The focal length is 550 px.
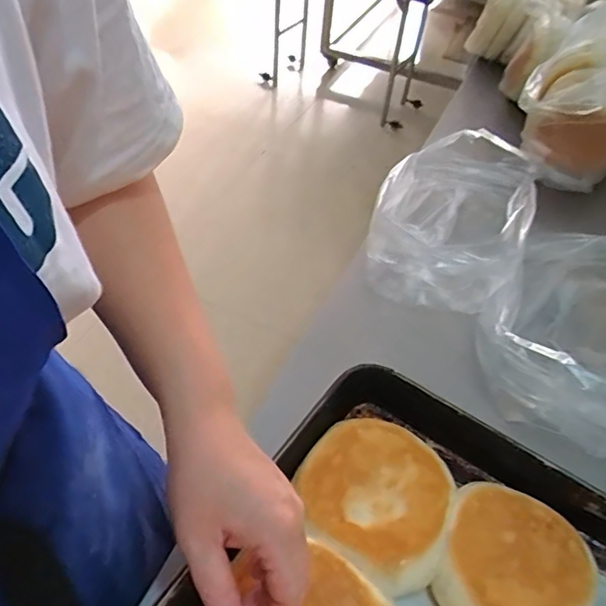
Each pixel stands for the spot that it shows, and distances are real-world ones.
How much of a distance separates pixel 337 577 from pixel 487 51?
43.04 inches

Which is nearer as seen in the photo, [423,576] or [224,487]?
[224,487]

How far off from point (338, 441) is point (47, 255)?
0.353 meters

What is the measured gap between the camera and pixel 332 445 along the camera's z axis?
497mm

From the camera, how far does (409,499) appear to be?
46.3cm

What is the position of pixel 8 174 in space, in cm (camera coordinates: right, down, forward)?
(-9.9, -4.3, 18.4)

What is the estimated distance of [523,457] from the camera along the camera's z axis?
475mm

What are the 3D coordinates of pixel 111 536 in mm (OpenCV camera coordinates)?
(-143, 175, 409)

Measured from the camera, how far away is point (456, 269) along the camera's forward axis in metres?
0.587

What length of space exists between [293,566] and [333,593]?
0.391 feet

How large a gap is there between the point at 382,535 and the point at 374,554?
0.056 feet

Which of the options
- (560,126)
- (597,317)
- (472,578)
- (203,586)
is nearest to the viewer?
(203,586)

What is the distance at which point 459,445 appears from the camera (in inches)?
20.00

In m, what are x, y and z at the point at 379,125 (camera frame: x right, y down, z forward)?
(0.350, -0.811, 2.492)

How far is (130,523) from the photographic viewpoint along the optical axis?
0.449 m

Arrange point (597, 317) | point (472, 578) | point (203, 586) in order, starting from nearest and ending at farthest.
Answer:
point (203, 586), point (472, 578), point (597, 317)

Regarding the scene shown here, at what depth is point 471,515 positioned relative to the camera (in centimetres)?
45.9

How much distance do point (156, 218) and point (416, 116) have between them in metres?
2.401

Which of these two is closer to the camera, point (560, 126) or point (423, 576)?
point (423, 576)

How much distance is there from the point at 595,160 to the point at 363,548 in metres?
0.640

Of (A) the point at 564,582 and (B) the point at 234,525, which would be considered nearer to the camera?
(B) the point at 234,525

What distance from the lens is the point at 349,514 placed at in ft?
1.469

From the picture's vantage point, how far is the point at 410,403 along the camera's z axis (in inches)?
20.53
